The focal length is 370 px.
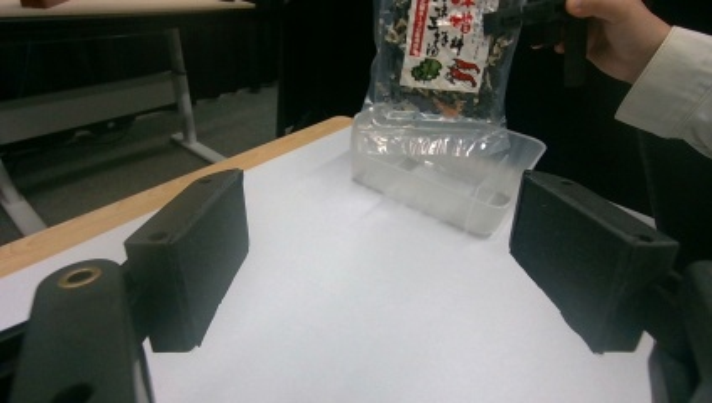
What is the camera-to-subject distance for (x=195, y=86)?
230.9 cm

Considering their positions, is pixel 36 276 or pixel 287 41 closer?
pixel 36 276

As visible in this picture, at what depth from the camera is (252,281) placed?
1.165 feet

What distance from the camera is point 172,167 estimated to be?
5.777ft

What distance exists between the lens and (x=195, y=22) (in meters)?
1.129

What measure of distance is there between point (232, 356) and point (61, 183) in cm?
174.0

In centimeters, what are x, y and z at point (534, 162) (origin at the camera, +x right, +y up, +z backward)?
(22.8, 5.1, -46.3)

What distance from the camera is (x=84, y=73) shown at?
1.736 metres

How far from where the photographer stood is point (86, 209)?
56.68 inches

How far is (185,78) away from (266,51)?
1.112 meters

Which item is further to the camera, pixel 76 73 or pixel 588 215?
pixel 76 73

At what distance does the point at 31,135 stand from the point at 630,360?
1838 millimetres

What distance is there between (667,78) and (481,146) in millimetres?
203

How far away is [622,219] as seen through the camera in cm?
8.1

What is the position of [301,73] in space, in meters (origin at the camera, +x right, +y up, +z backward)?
(-0.223, 0.525, -1.483)

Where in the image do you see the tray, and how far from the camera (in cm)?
(449, 173), 53.5 cm

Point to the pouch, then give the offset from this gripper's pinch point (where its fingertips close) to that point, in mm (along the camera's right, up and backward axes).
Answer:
(437,56), offset (93, 170, -329)

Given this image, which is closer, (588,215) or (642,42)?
(588,215)

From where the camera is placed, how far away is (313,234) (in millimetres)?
424
